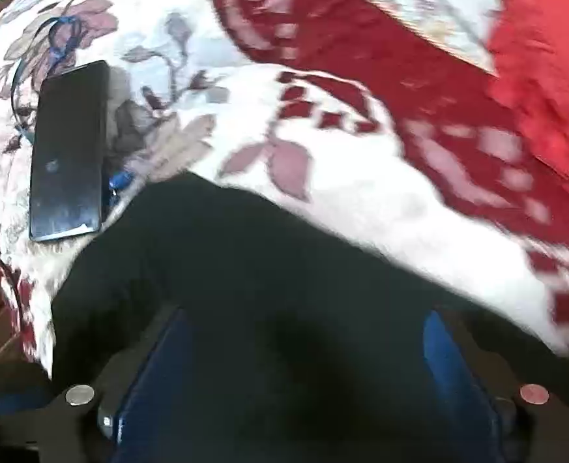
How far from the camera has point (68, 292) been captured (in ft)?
0.635

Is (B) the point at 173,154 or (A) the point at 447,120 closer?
(A) the point at 447,120

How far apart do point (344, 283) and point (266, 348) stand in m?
0.042

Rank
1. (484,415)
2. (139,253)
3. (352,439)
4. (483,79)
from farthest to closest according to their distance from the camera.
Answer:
(483,79), (139,253), (352,439), (484,415)

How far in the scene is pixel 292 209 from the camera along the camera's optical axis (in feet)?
0.772

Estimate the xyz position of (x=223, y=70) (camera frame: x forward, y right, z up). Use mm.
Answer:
(349, -57, 149)

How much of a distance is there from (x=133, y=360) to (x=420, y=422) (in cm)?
10.6

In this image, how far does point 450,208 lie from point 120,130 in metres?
0.279

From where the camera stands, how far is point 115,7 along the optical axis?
339 mm

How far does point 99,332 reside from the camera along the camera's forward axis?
0.179 metres

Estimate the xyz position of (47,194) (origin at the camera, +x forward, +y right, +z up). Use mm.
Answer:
(292, -197, 29)

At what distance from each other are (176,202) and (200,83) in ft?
0.627

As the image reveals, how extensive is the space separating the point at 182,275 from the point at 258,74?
0.230 meters

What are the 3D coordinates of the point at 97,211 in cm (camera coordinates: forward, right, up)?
(28.5, -14.4, 1.4)

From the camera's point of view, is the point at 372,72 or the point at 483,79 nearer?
the point at 483,79

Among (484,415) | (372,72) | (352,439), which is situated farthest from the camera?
(372,72)

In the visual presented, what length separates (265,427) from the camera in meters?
0.147

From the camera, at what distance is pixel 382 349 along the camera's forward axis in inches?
5.87

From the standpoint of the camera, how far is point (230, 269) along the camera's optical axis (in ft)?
0.577

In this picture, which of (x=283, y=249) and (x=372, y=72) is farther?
(x=372, y=72)

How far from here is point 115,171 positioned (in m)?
0.306

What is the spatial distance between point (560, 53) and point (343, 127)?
16.2 cm

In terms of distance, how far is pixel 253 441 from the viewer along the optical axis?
14.6 centimetres
